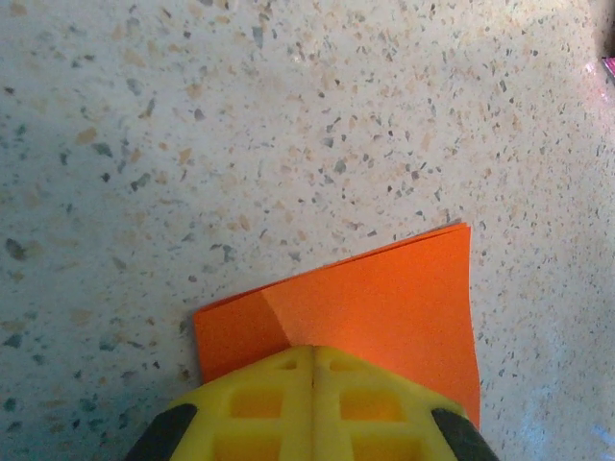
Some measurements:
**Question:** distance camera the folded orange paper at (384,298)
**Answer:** About 10.9 centimetres.

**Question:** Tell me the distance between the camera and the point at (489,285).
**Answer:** 14.3 centimetres or so.

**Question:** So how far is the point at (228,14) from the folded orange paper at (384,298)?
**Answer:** Looks like 8.2 centimetres.

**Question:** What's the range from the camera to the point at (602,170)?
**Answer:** Somewhere near 19.9 centimetres.

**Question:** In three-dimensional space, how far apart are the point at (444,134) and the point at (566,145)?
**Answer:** Approximately 9.3 centimetres.

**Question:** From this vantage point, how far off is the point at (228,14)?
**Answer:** Roughly 7.6 centimetres.

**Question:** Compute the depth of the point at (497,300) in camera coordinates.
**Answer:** 14.7 centimetres or so.

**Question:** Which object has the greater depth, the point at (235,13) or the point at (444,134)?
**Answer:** The point at (444,134) is further.

